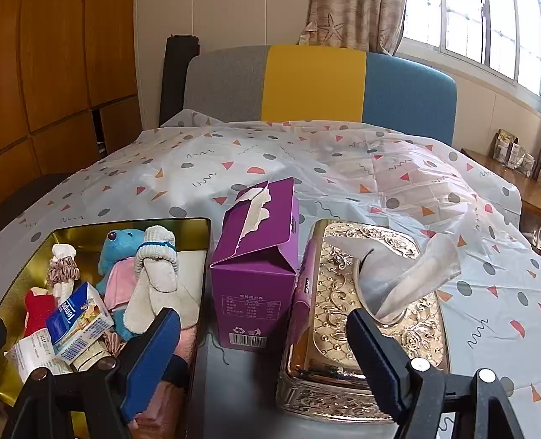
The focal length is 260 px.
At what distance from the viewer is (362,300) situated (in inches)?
6.56

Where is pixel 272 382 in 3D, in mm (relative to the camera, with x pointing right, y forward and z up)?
(3, 205, -149)

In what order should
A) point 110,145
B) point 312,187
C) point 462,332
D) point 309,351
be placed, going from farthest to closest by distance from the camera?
1. point 110,145
2. point 312,187
3. point 462,332
4. point 309,351

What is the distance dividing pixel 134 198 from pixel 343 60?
86.1 cm

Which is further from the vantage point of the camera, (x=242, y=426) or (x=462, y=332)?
(x=462, y=332)

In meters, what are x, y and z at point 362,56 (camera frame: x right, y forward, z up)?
(0.352, 0.806, 0.629)

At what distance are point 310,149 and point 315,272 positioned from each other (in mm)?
661

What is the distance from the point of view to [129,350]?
0.232 ft

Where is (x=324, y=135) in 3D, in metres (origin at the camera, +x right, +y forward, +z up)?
(0.181, 0.829, 0.284)

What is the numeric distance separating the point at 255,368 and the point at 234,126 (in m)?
0.86

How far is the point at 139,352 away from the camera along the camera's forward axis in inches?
2.78

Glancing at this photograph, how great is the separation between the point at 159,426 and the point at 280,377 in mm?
100

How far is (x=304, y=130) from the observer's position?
0.89 metres

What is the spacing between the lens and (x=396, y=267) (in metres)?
0.17

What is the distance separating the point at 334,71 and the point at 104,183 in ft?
2.78

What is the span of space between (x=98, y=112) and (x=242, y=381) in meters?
1.43

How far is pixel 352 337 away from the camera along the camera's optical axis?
0.10 meters

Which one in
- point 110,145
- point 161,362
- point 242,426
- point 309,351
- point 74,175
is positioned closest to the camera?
point 161,362

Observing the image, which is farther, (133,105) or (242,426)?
(133,105)

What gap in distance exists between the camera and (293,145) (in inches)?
30.33

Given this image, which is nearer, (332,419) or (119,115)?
(332,419)

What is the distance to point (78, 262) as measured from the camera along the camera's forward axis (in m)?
0.32

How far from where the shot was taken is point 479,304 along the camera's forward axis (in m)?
0.28
